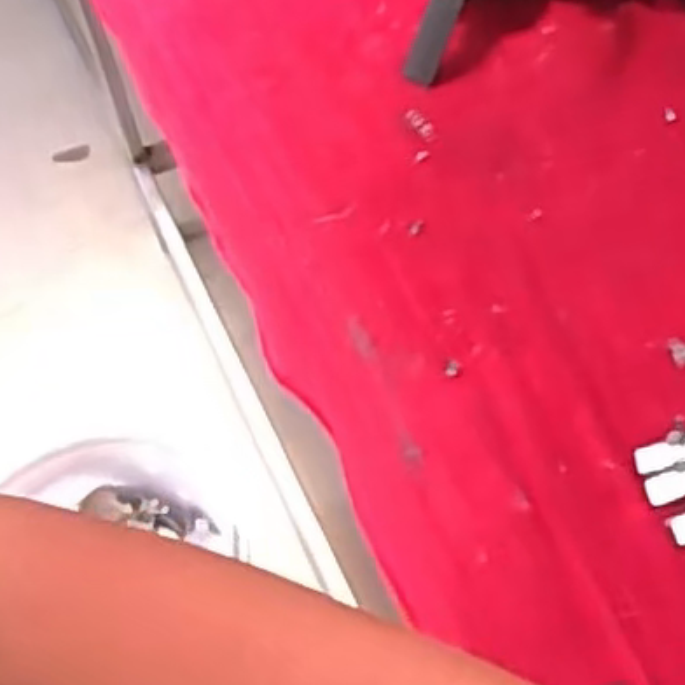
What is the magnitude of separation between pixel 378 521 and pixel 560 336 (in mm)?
133

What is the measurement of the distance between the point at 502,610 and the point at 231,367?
106.1cm

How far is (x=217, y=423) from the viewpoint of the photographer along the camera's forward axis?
1512mm

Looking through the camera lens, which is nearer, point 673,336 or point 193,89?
point 673,336

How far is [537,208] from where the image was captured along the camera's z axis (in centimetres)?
62.3

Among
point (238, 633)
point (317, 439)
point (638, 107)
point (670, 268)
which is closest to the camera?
point (238, 633)

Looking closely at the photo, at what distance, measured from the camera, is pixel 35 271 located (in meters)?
1.689

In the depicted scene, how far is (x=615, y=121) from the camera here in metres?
0.659

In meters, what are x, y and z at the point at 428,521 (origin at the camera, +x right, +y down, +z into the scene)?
(0.041, 0.083, 0.520)

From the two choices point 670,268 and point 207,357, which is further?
point 207,357

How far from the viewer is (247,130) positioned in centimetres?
70.3

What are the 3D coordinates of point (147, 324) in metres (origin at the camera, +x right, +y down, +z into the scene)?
(-0.275, -0.028, 1.599)

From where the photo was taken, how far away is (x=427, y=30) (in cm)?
68.6

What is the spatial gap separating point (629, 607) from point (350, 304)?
0.716ft

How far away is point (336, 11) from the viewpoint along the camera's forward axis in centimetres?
76.8

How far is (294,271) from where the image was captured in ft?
2.075

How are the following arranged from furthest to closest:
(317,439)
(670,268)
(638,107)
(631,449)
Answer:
(317,439) → (638,107) → (670,268) → (631,449)

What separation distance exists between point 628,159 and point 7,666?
0.443m

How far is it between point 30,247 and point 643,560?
54.43 inches

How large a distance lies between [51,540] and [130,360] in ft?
4.032

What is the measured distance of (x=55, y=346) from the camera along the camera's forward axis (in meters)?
1.635

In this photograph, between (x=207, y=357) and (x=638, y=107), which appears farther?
(x=207, y=357)

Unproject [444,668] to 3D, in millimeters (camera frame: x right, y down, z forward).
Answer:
(34, 105, 366)
